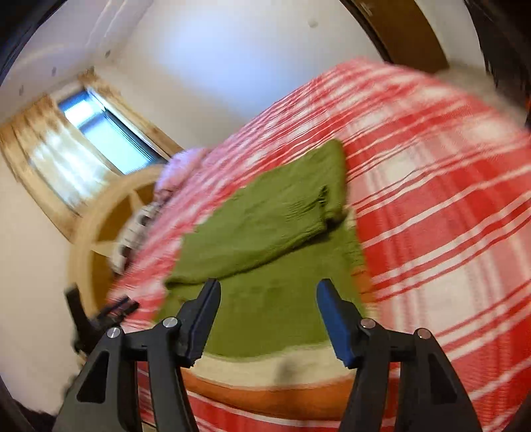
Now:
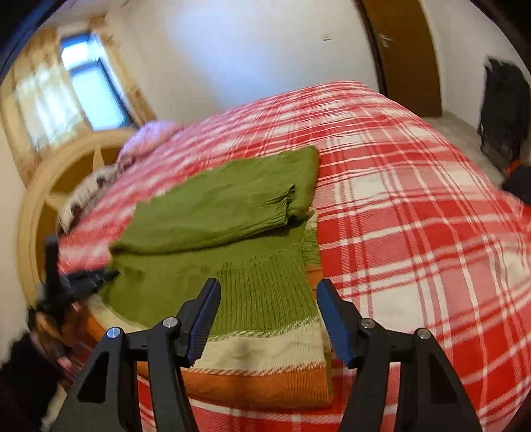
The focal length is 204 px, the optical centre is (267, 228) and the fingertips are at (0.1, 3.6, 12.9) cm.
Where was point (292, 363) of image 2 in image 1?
[343, 374]
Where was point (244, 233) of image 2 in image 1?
[287, 246]
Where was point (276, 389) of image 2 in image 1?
[332, 400]
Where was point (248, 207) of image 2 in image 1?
[286, 219]
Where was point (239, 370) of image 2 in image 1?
[295, 384]
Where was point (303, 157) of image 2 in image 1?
[328, 153]
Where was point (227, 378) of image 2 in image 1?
[285, 392]
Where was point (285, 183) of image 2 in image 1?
[316, 186]
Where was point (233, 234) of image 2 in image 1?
[277, 249]
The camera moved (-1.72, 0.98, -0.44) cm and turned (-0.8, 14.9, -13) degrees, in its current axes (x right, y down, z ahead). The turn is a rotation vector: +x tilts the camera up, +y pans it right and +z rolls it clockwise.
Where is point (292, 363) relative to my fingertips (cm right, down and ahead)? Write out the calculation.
In image 1: (343, 374)
Lens distortion: too large to triangulate
Estimated depth: about 12.4 cm
Right of the camera: about 1.8 cm
Down from the camera: about 9.8 cm
From the fingertips = (right, down, depth) - fingertips = (1.8, 9.8, 12.4) - (0.1, 3.6, 12.9) = (1.7, 6.2, -0.5) cm
Would closing now pinch that exact spot? no
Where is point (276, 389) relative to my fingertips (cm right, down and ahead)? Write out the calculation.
In image 1: (332, 400)
Lens distortion: too large to triangulate
Estimated depth: about 11.1 cm
Right of the camera: about 0.6 cm
Down from the camera: about 11.3 cm
From the fingertips = (right, down, depth) - fingertips = (0.6, 11.3, 11.1) - (0.1, 3.6, 12.9) = (0.5, 7.7, -1.8) cm
Would closing now pinch that exact spot? no
